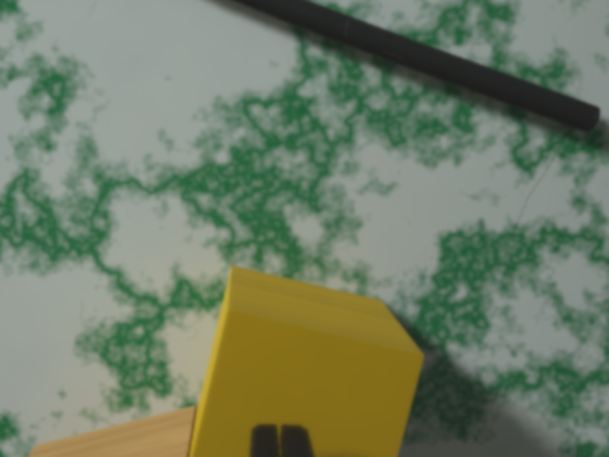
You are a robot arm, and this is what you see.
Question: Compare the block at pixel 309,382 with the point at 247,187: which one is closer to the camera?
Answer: the block at pixel 309,382

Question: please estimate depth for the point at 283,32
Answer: approx. 14.8 cm

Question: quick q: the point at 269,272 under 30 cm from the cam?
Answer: yep

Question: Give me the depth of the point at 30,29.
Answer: approx. 14.2 cm

